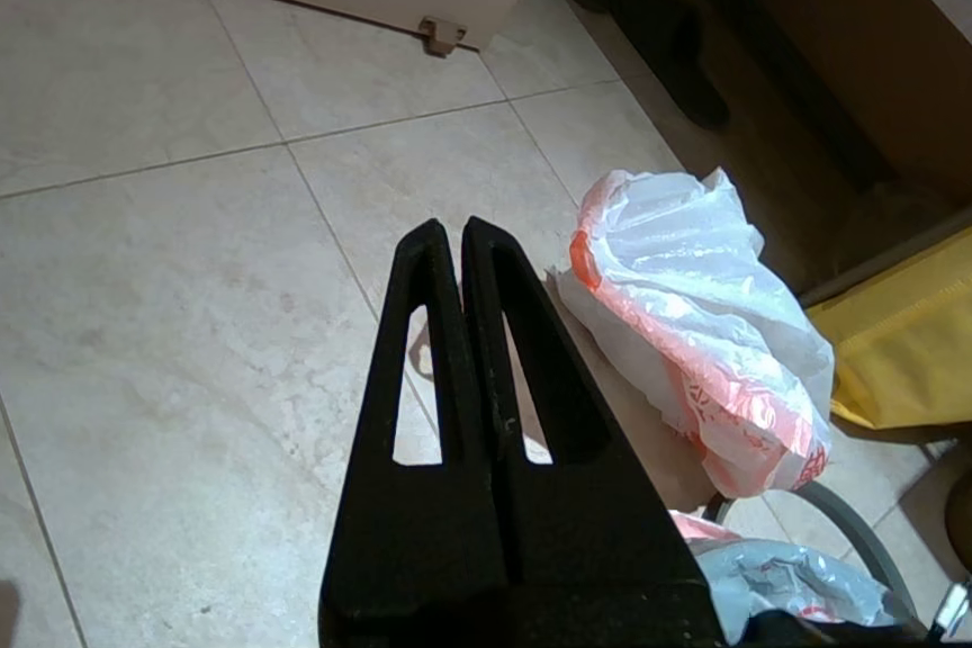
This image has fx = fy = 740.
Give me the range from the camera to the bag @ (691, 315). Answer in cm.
roughly 49.1 cm
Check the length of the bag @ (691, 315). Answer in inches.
roughly 11.4 in
